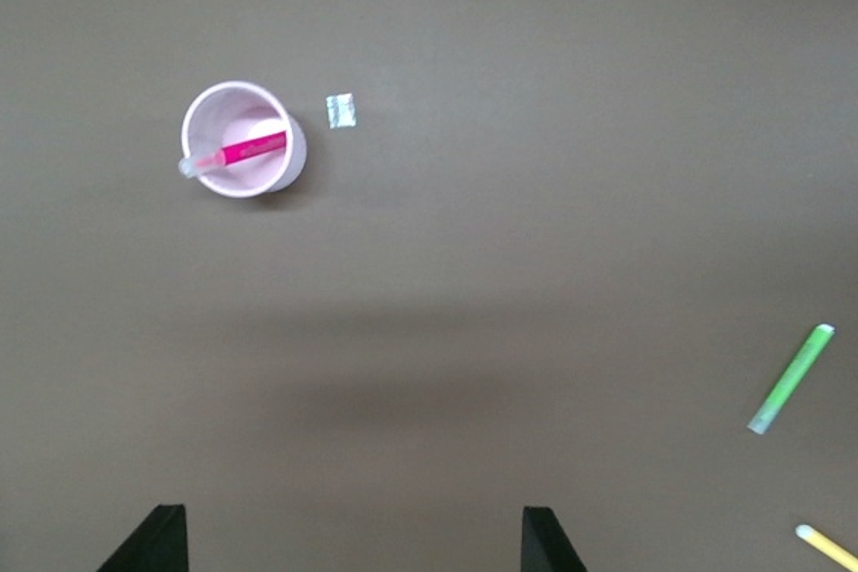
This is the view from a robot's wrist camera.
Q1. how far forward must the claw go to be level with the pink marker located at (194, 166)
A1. ~295 millimetres

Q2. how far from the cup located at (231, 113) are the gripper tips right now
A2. ~438 millimetres

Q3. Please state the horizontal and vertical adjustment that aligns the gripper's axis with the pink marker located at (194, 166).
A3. left: 147 millimetres, up: 145 millimetres

